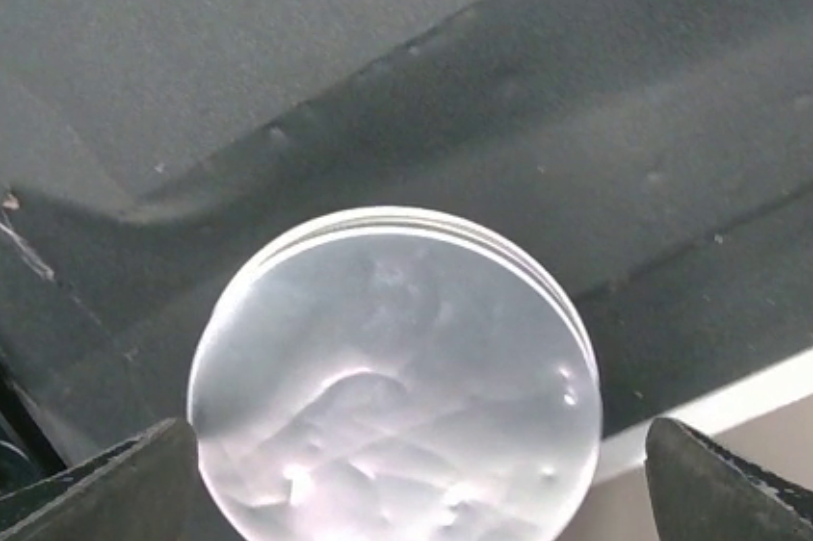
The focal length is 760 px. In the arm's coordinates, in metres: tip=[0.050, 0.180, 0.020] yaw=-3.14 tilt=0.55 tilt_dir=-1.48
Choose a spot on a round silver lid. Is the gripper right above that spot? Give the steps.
Round silver lid: pixel (395, 386)
Going straight down, the gripper lands at: (418, 441)
Gap right in the image ≈ -0.003 m
Gap up in the image ≈ 0.018 m
Image right, in the arm's axes = (cos(yaw), sin(yaw)) = (cos(-3.14), sin(-3.14)) = (-1.000, -0.002)
Image up, in the arm's axes = (-sin(yaw), cos(yaw)) = (0.002, -1.000)
Move = gap right · image right + gap up · image up = -0.003 · (-1.000, -0.002) + 0.018 · (0.002, -1.000) = (0.003, -0.018) m
Goal = tip + move = (0.050, 0.180) + (0.003, -0.018) = (0.053, 0.162) m
Distance to move = √(0.003² + (-0.018)²) = 0.018 m
Lined up (within 0.02 m)? 0.018 < 0.02, so yes
